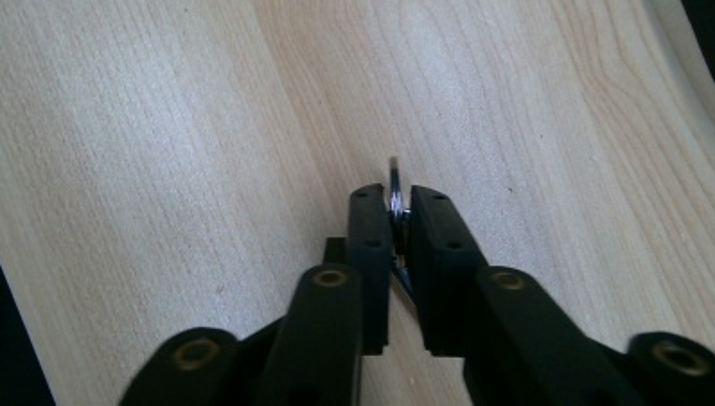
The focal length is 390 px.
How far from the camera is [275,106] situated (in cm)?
11.7

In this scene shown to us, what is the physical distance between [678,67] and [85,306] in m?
0.200

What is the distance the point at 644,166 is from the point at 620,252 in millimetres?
30

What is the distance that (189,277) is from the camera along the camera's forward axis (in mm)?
112

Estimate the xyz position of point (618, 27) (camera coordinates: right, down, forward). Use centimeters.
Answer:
(8.8, -5.9, 12.9)

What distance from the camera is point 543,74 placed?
12.5 centimetres

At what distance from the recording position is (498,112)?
12.3 cm

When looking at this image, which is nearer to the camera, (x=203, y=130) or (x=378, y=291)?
(x=378, y=291)

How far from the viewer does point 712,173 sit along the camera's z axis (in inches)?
5.09

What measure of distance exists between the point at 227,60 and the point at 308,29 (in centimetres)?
2.6

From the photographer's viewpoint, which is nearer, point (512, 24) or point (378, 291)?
point (378, 291)

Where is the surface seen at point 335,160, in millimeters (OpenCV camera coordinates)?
(-7, -13, 117)

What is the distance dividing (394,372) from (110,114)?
0.366 feet

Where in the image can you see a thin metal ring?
(394, 187)

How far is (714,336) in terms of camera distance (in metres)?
0.126

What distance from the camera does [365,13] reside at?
0.396 ft

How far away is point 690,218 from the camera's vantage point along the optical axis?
12.8 centimetres

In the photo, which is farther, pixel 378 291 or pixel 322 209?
pixel 322 209
